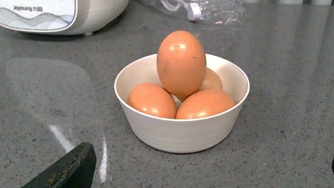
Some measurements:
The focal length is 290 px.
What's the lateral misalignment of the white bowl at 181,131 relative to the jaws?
Left 0.011 meters

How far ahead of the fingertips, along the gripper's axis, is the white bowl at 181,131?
0.098 meters

